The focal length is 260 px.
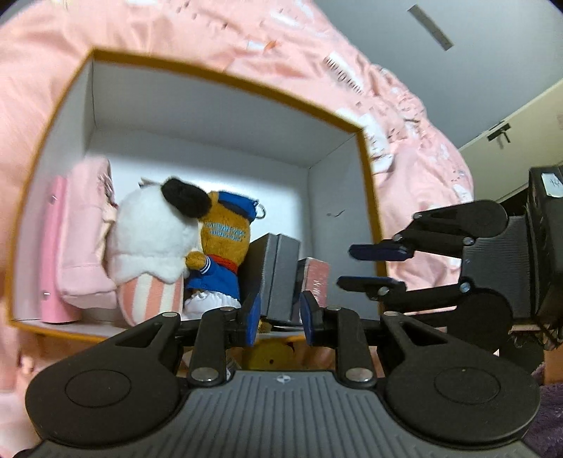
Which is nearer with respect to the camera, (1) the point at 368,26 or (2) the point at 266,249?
(2) the point at 266,249

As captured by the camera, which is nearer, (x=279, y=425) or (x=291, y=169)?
(x=279, y=425)

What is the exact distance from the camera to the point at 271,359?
0.255 meters

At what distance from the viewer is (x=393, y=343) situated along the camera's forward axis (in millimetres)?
77

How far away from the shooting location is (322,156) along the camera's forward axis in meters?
0.336

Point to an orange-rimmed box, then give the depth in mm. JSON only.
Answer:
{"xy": [225, 80], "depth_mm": 209}

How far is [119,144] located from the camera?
0.779 ft

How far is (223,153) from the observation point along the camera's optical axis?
309mm

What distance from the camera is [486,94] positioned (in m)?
1.370

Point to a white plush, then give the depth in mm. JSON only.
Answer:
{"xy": [151, 232], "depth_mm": 167}

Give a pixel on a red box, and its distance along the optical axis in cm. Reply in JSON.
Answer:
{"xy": [317, 278], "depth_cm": 22.8}

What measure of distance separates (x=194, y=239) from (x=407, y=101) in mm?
1150

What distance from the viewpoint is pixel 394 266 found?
0.326 meters

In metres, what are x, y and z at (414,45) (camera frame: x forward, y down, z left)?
(1.374, -1.395, -0.965)

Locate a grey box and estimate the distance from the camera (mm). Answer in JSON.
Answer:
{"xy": [278, 267], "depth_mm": 221}

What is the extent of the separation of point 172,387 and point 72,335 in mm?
97

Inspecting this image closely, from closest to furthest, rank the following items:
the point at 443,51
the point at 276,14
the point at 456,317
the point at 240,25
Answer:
the point at 456,317
the point at 240,25
the point at 276,14
the point at 443,51

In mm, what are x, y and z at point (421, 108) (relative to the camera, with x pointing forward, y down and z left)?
(1002, -591, -646)

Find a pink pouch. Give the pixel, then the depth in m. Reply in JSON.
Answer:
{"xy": [84, 240], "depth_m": 0.133}

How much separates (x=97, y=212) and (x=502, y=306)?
10.98 inches

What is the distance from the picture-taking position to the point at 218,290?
8.12 inches

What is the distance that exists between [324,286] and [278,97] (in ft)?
0.614
